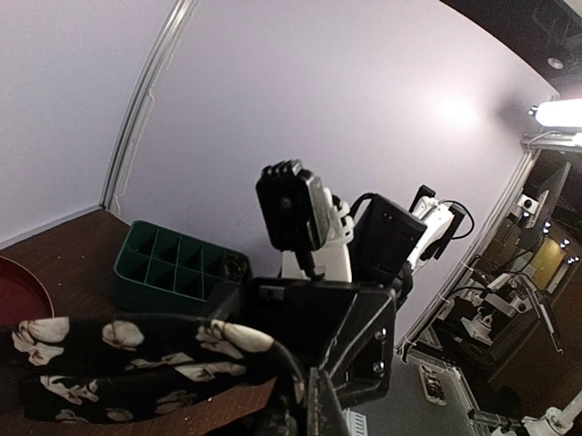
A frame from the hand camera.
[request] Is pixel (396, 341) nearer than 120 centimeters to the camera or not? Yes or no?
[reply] yes
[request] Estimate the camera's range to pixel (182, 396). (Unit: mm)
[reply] Around 103 millimeters.
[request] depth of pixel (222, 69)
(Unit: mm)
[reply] Its depth is about 702 millimeters.
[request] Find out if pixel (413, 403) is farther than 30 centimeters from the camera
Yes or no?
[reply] yes
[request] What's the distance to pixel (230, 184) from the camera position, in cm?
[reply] Roughly 78 centimeters.
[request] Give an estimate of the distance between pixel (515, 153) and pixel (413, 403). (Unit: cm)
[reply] Estimated: 70 centimeters.
